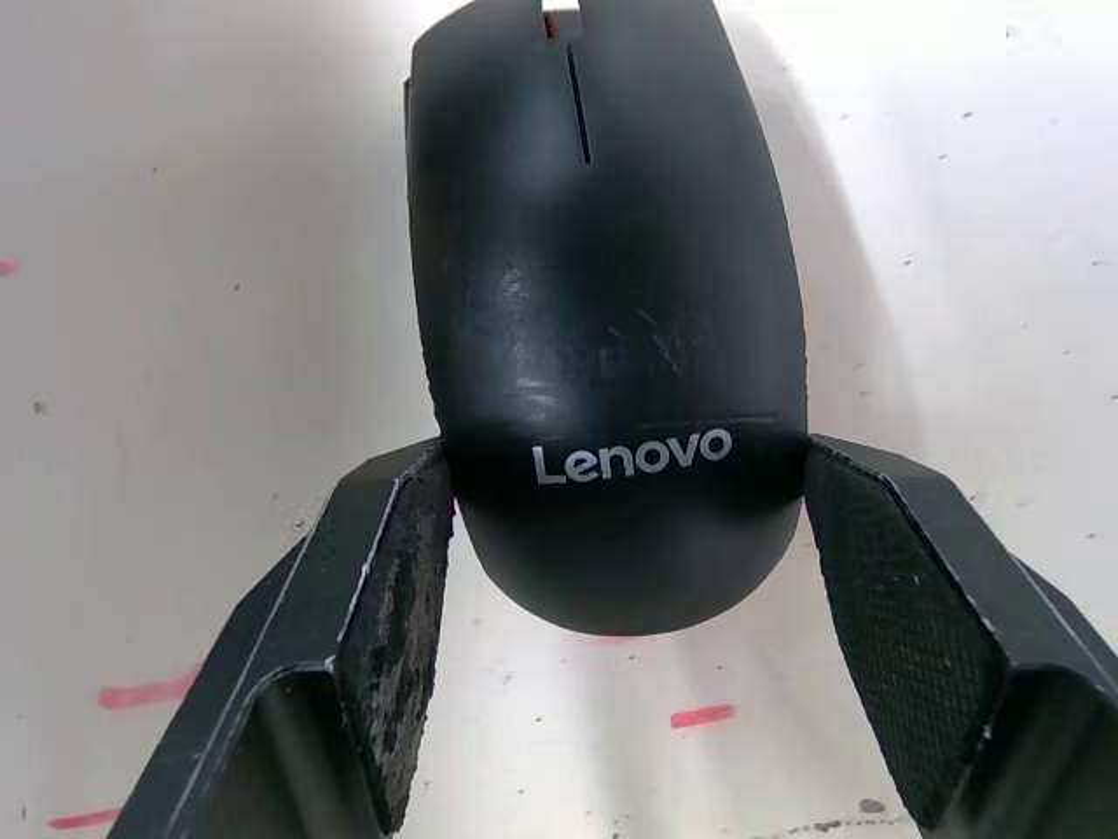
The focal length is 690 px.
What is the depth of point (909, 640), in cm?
6.7
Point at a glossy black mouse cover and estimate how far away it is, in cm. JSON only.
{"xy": [607, 292], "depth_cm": 8.8}
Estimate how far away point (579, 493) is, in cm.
8.5
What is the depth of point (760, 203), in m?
0.099
